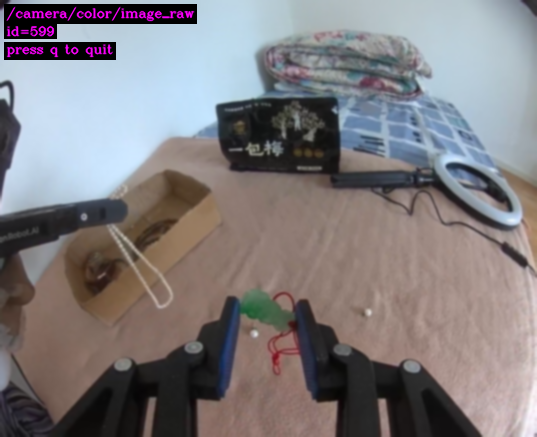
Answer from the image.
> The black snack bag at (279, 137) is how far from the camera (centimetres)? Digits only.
42.7
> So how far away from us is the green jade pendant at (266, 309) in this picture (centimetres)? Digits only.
11.8
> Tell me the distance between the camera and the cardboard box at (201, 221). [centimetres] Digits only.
33.8
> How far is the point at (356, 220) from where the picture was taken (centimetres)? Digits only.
34.8
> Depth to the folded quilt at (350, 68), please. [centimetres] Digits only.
83.2
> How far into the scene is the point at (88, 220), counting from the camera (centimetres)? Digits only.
12.8
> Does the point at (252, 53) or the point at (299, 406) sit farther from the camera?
point at (252, 53)
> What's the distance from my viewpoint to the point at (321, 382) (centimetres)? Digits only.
6.2
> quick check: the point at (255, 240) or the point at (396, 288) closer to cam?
point at (396, 288)
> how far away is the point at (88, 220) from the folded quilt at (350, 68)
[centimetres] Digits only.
107.8
